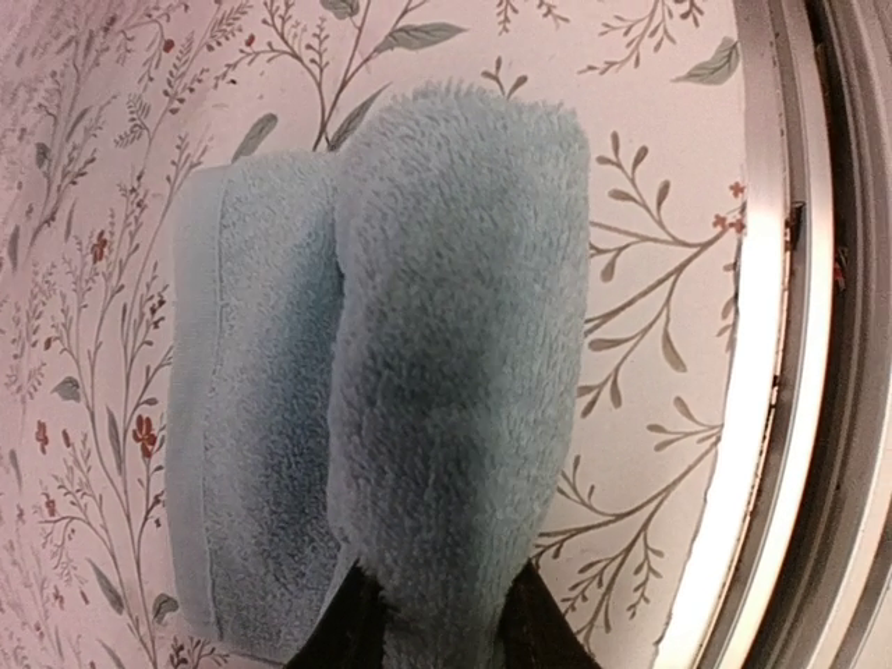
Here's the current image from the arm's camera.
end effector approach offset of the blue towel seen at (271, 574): 12 millimetres
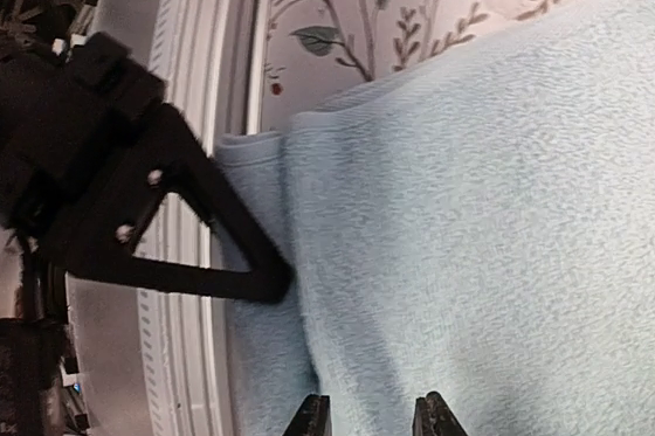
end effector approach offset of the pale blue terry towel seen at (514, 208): 36 millimetres
